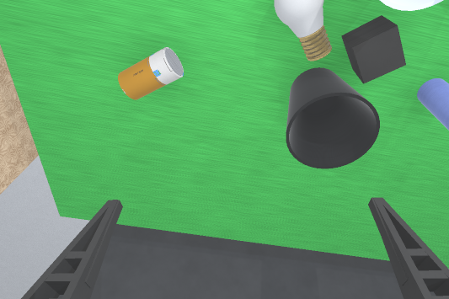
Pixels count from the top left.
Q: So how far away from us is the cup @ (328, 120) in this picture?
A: 32.1 centimeters.
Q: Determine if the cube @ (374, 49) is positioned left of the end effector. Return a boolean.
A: False
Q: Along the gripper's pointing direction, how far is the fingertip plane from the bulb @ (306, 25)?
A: 18.0 centimeters.
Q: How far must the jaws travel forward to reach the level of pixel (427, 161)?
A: 19.8 centimeters.
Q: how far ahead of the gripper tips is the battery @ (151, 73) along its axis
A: 18.7 centimeters.
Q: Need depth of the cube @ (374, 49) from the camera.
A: 25.4 centimeters.
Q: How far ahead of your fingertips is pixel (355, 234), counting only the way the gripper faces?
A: 18.7 centimeters.
